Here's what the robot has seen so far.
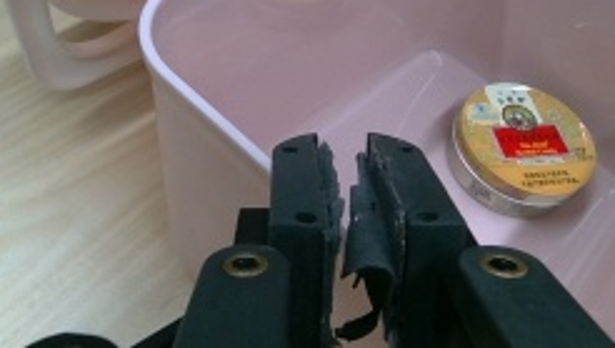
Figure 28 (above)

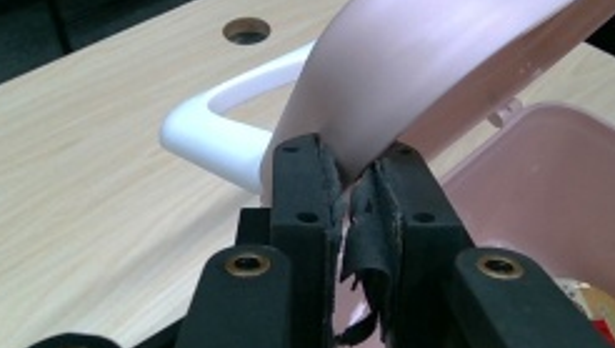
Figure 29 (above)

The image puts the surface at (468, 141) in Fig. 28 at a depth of 27 cm.
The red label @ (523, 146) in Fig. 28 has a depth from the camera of 27 cm.
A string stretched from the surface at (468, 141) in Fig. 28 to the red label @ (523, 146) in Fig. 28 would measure 3 cm.
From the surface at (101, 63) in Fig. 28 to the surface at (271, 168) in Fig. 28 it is 19 cm.
